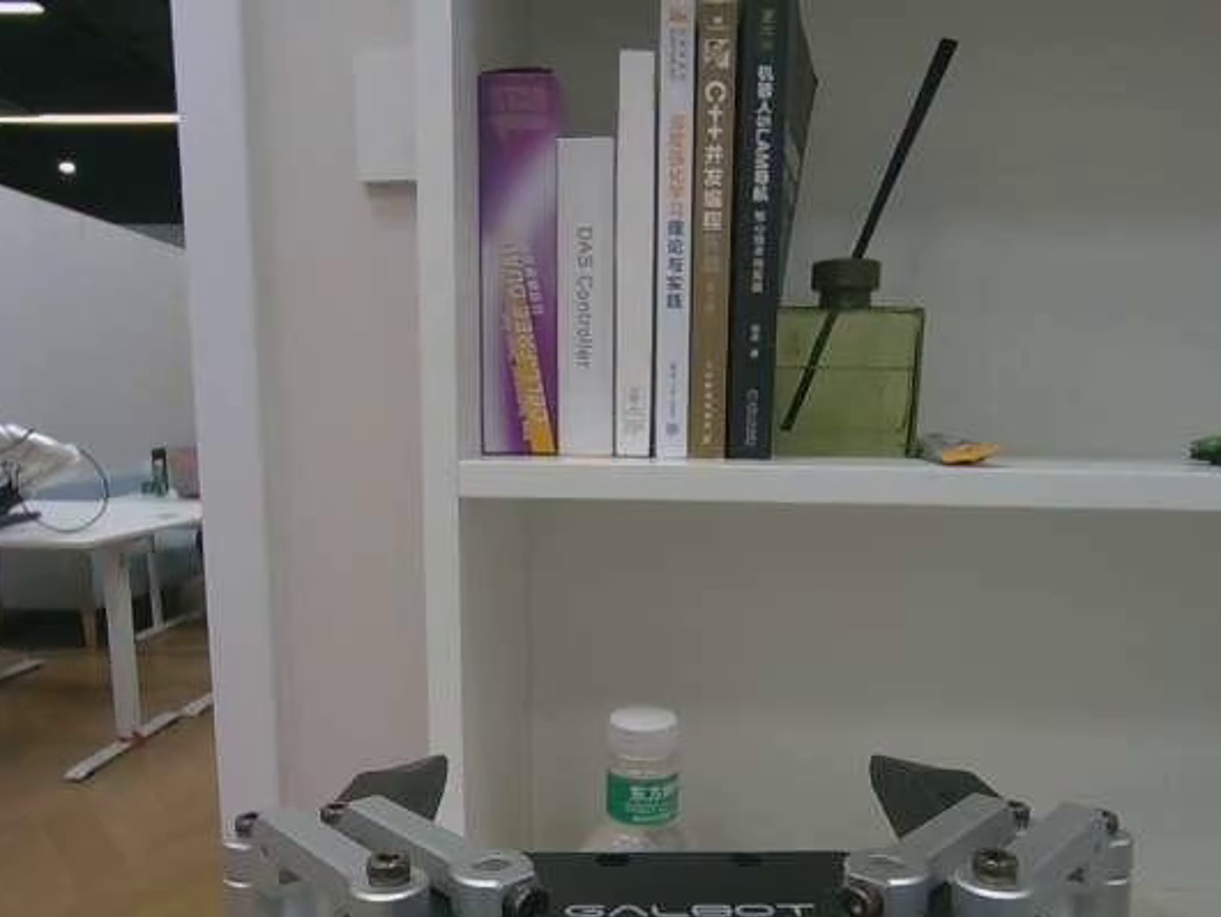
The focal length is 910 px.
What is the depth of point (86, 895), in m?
2.04
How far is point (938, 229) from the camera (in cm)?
64.3
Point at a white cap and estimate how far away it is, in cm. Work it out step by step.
Location: (643, 731)
Opposite edges: (609, 732), (678, 732)
Span in the image = 678 − 609 = 69 px
Actual span ≈ 3.8 cm
Distance from the camera = focal length × actual span / span in the image = 910 × 3.8 / 69 = 50.1 cm
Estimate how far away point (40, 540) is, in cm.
272.7
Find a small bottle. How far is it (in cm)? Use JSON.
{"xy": [643, 784], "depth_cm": 49.2}
